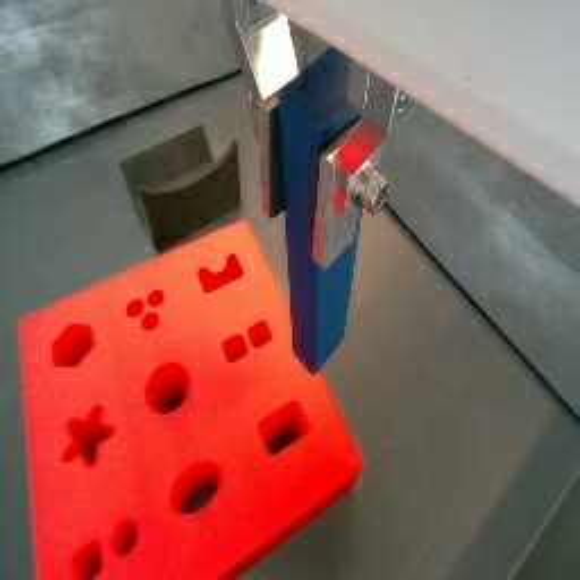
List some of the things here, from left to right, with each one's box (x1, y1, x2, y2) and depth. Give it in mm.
red block with holes: [20, 222, 362, 580], 284 mm
gray curved block: [122, 127, 240, 251], 402 mm

